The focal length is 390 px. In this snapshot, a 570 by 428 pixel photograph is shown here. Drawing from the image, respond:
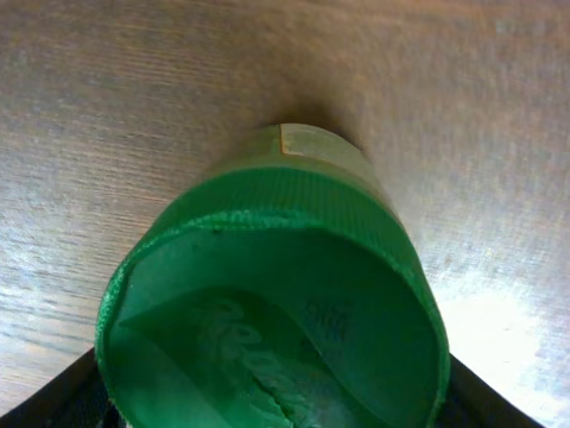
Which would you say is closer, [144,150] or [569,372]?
[144,150]

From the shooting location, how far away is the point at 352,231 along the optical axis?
0.063 metres

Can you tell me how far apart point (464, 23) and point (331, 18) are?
0.041 m

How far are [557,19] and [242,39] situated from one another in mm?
97

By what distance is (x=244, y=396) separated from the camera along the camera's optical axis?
74 mm

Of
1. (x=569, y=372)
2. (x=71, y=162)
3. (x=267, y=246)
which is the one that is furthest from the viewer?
(x=569, y=372)

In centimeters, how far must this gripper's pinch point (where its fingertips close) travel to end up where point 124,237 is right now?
9.2

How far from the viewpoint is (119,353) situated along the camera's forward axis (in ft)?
0.220

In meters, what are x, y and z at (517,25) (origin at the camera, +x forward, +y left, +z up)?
(0.121, -0.071, 0.058)

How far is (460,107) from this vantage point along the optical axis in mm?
131

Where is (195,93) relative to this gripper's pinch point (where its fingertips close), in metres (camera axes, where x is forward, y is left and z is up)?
(0.039, 0.027, 0.077)

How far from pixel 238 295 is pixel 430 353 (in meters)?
0.035

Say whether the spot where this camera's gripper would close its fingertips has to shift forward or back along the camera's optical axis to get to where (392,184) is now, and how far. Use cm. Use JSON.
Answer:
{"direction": "forward", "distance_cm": 4.8}

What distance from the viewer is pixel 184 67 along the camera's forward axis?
0.131 metres

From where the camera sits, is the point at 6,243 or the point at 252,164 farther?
the point at 6,243

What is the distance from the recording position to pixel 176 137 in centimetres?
14.1

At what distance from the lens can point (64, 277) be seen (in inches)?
6.58

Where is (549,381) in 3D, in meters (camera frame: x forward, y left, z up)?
(0.171, -0.114, -0.072)

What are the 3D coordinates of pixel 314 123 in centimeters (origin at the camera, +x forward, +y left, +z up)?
(13.6, -1.0, 3.2)

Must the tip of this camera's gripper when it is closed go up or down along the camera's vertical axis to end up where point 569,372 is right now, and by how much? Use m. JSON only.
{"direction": "down", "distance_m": 0.033}

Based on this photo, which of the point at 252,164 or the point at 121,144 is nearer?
the point at 252,164

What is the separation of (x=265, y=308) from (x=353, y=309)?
0.64 inches

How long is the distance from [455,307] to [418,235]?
3.7 cm

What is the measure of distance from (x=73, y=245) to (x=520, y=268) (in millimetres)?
182

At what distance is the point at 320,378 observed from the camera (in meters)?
0.075

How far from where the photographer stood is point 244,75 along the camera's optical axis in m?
0.131

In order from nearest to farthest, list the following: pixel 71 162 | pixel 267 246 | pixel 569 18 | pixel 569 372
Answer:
pixel 267 246 → pixel 569 18 → pixel 71 162 → pixel 569 372
